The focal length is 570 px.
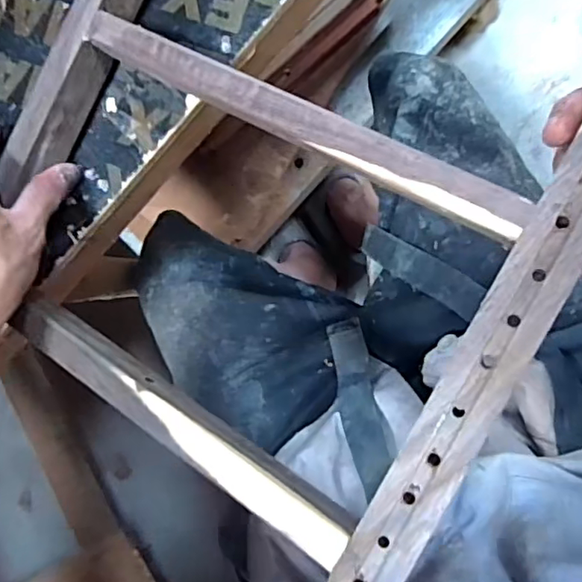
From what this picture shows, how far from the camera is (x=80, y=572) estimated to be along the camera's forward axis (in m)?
0.95

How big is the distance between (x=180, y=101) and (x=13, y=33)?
0.434 ft

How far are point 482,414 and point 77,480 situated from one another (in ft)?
2.79

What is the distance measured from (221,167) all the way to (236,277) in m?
0.31

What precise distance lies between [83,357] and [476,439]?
0.720 ft

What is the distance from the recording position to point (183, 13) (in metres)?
0.37

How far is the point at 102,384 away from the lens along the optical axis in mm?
329

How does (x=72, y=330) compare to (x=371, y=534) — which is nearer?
(x=371, y=534)

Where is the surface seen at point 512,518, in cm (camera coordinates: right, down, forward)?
(13.2, 13.5, 33.7)

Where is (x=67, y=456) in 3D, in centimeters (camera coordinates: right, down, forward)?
(-36.2, 26.8, 94.0)

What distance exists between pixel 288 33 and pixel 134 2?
0.333 ft

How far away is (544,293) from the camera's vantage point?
0.805 ft

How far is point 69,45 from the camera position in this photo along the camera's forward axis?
0.35 m

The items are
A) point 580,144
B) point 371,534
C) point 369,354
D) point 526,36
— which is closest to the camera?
point 580,144

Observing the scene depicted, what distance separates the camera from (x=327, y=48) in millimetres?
833

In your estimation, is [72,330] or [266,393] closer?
[72,330]

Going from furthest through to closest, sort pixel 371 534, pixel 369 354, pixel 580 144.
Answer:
pixel 369 354
pixel 371 534
pixel 580 144

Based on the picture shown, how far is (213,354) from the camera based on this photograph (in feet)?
1.83

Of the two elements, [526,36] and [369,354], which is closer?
[369,354]

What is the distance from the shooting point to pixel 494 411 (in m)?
0.25

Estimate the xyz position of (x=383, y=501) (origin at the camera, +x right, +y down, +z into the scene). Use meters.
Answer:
(0.044, 0.098, 0.266)

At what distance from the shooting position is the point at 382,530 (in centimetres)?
26.9

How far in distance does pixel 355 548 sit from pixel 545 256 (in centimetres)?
16.1
